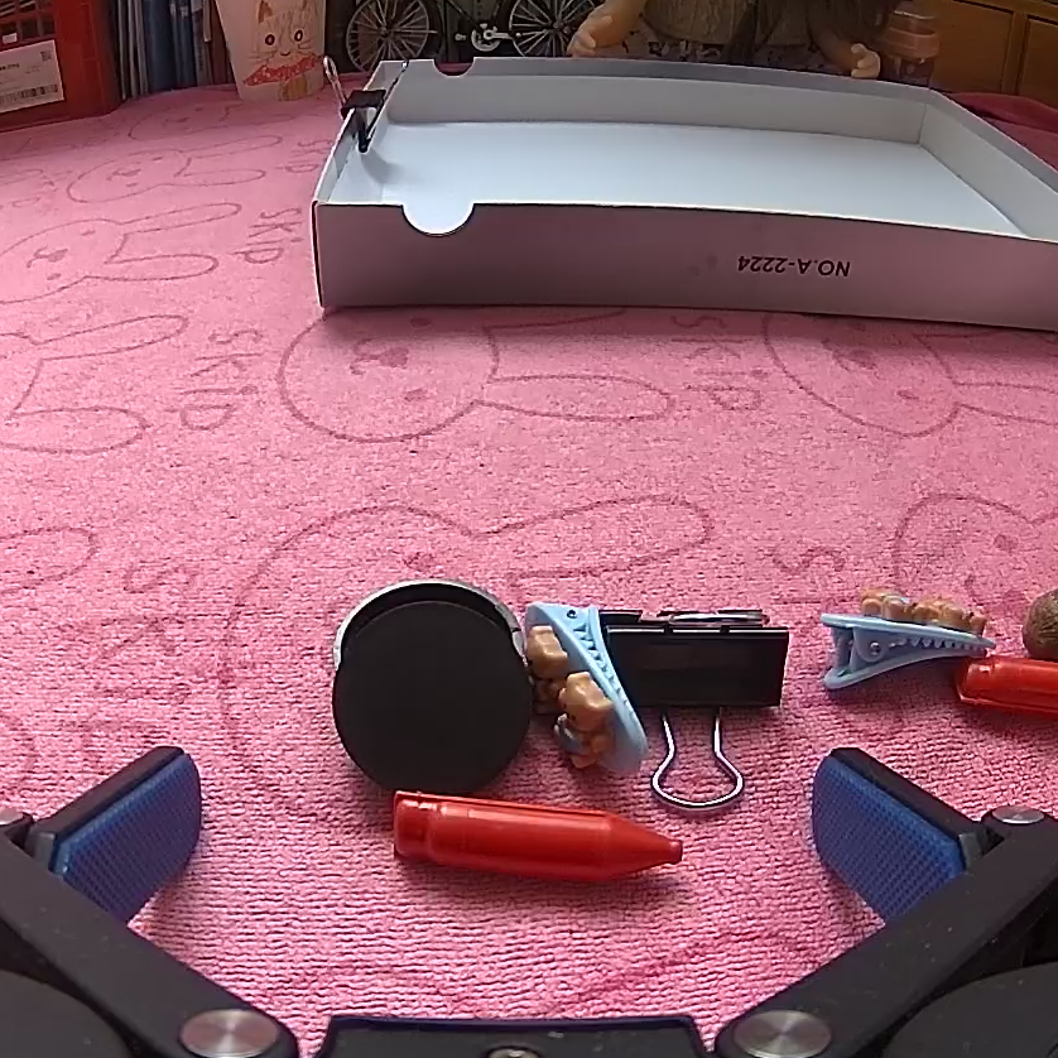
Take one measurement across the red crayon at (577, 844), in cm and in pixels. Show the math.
Actual size ≈ 4.5 cm
Endpoints: (394, 827), (680, 855)
Size in the image = √((680 - 394)² + (855 - 827)²) = 287 px
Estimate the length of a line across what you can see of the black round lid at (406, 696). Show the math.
Actual size ≈ 3.3 cm
Endpoints: (332, 696), (532, 696)
Size in the image = 532 - 332 = 200 px
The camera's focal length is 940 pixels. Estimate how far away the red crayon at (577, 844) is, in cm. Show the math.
Distance from the camera = focal length · actual size / size in the image = 940 · 4.5 / 287 = 14.7 cm
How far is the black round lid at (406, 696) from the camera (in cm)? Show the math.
Distance from the camera = focal length · actual size / size in the image = 940 · 3.3 / 200 = 15.5 cm
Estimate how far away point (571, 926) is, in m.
0.139
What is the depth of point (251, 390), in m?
0.255
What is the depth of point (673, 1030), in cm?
6.2
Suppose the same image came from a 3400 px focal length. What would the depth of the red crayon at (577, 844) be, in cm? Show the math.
Distance from the camera = focal length · actual size / size in the image = 3400 · 4.5 / 287 = 53.3 cm
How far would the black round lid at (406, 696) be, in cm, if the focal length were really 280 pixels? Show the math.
Distance from the camera = focal length · actual size / size in the image = 280 · 3.3 / 200 = 4.6 cm
